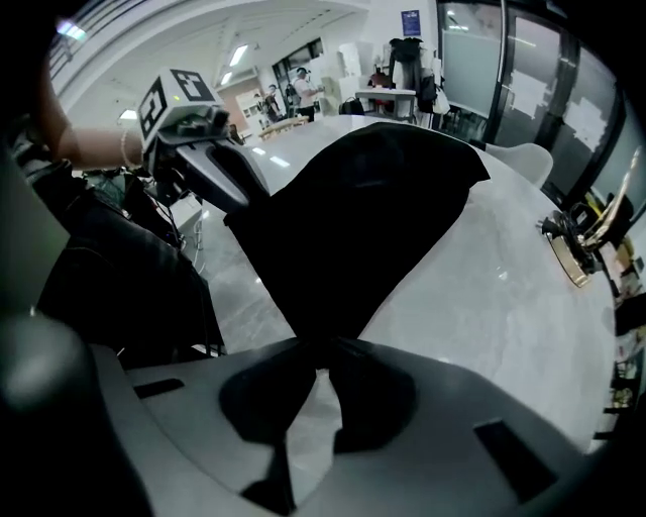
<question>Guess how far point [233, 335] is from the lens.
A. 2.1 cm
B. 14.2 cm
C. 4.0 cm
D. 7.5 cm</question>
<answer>B</answer>
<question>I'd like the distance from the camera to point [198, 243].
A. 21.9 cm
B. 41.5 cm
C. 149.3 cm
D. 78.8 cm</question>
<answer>C</answer>
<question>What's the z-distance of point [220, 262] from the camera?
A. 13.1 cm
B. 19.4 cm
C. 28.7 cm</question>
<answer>B</answer>
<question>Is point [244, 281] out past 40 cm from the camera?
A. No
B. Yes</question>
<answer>A</answer>
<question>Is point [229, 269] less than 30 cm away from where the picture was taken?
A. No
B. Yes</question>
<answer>B</answer>
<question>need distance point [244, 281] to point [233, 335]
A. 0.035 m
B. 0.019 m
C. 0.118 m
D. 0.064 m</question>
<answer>D</answer>
